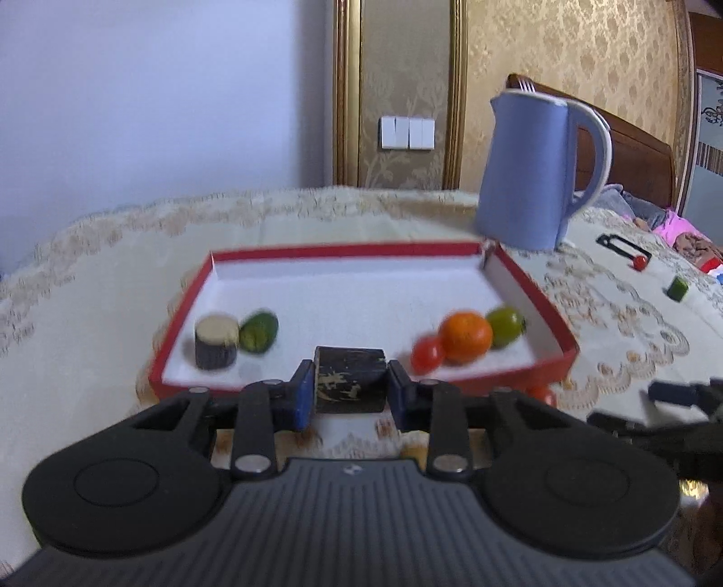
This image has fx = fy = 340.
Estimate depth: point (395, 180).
0.947 m.
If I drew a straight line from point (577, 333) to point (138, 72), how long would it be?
1.073 m.
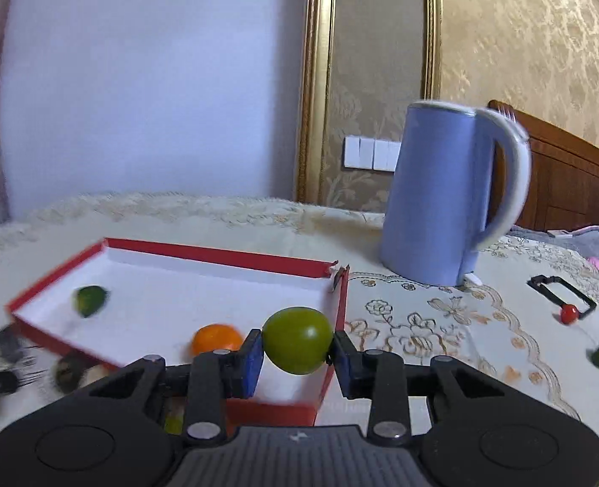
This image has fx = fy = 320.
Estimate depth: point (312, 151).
0.863 m.
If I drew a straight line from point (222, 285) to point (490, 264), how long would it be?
0.422 m.
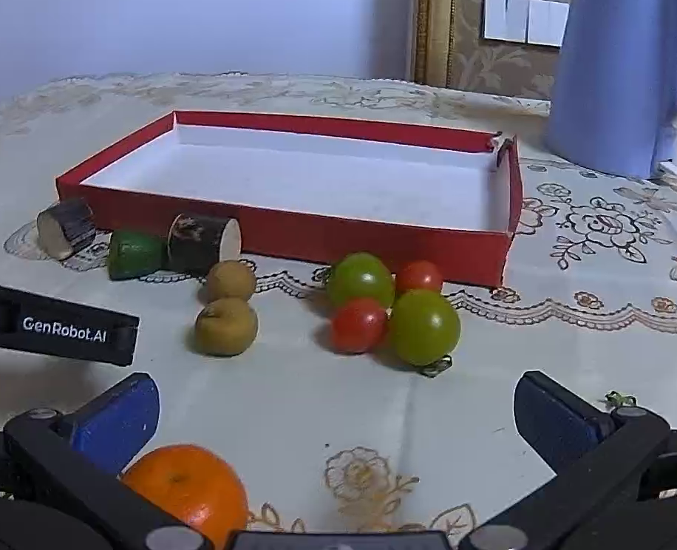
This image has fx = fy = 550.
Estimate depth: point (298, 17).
1.025 m.
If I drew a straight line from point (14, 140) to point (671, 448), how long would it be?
0.683 m.
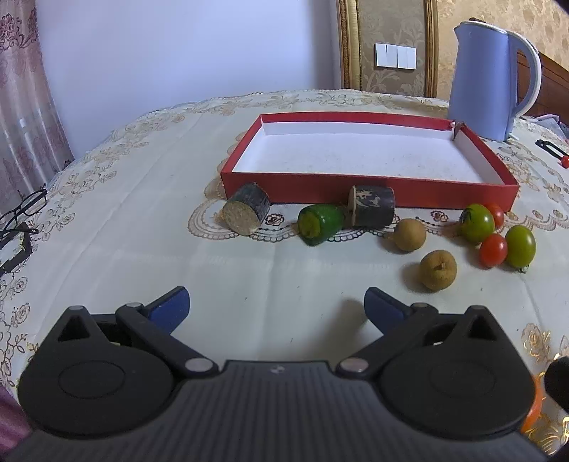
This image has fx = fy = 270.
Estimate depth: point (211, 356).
0.139 m.
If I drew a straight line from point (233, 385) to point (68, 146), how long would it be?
1.348 m.
